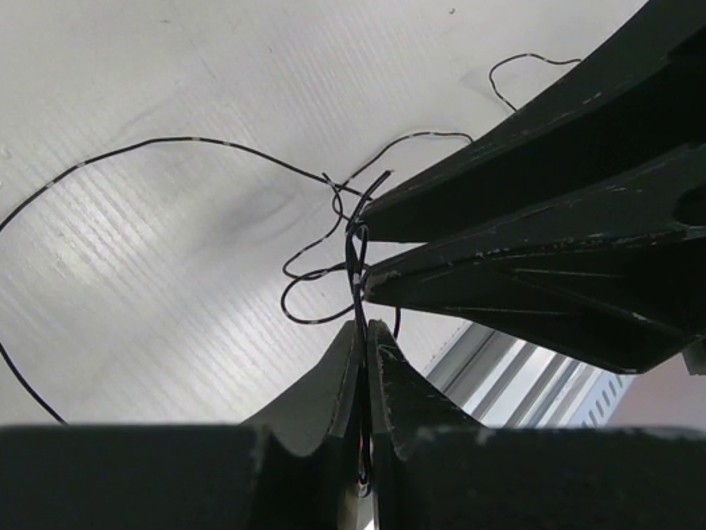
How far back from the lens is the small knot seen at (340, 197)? 0.277 m
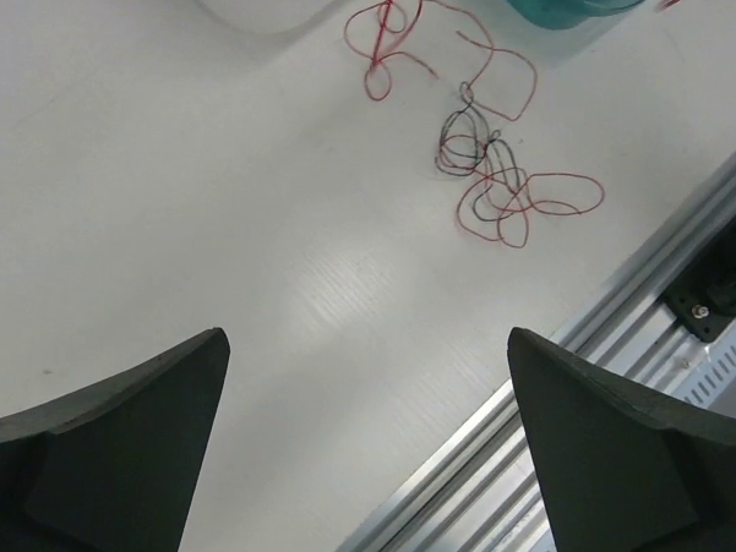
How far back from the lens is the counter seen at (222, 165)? 0.415 m
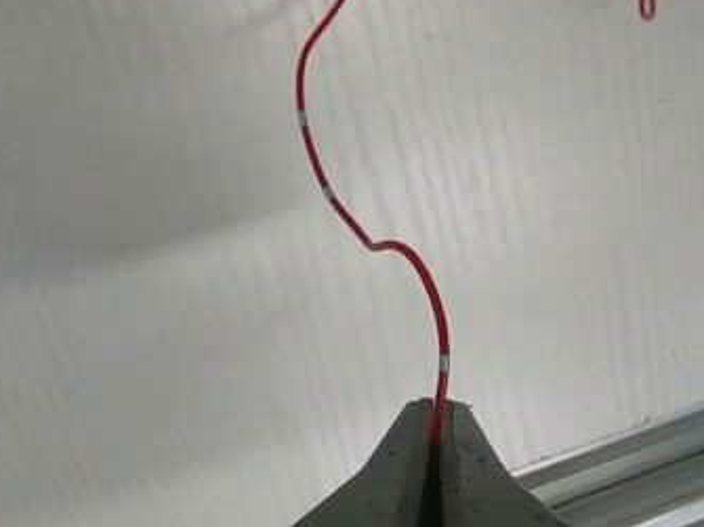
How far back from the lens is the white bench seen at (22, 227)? 0.192 m
